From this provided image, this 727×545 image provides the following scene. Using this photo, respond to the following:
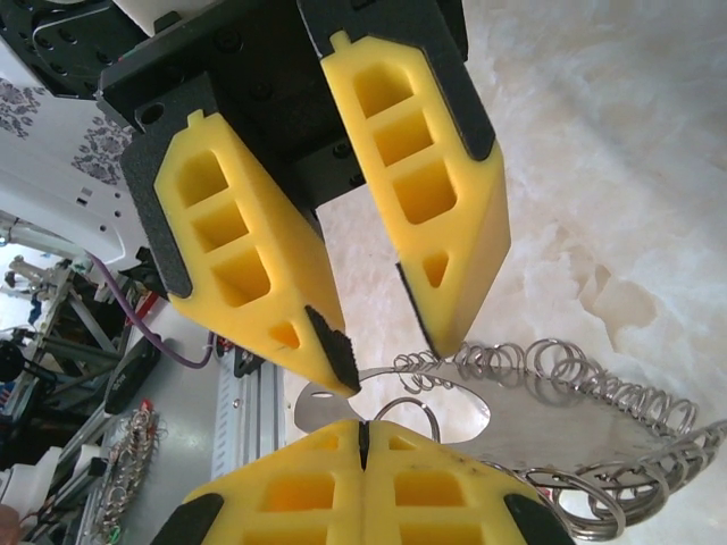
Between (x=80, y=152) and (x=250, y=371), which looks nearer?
(x=250, y=371)

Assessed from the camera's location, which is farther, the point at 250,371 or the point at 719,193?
the point at 250,371

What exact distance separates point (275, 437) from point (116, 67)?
1.133 ft

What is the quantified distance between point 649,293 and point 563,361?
50 millimetres

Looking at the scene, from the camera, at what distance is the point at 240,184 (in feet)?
0.297

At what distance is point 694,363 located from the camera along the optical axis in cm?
18.0

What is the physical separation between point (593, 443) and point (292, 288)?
173 mm

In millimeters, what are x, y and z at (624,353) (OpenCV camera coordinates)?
(119, 35, 202)

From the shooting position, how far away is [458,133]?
84 millimetres

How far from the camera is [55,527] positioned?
801 millimetres

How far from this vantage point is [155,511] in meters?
0.523

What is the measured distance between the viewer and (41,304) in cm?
326.1

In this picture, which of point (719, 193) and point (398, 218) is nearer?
point (398, 218)

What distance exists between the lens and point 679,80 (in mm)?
234

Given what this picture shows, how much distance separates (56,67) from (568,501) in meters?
0.292

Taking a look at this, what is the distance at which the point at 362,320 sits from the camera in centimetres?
36.1

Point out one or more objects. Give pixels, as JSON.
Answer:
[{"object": "keyring", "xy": [591, 426]}, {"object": "small ring", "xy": [423, 404]}]

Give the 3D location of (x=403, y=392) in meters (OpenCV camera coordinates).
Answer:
(0.027, 0.076, 0.297)
